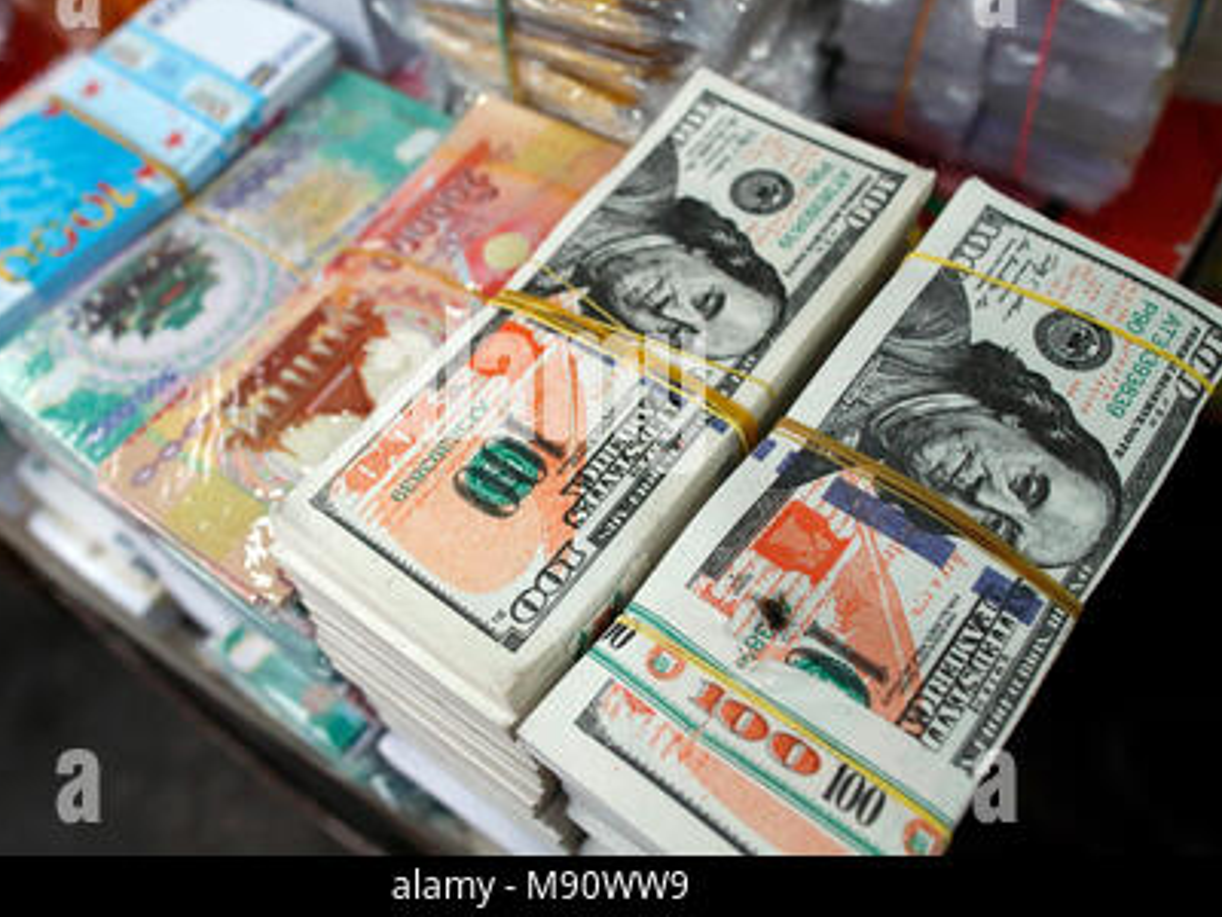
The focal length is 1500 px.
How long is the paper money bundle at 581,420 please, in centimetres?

I'd guess 15.3 centimetres.

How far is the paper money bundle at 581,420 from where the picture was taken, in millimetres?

About 318 millimetres.

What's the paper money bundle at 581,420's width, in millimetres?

Just about 62 millimetres.

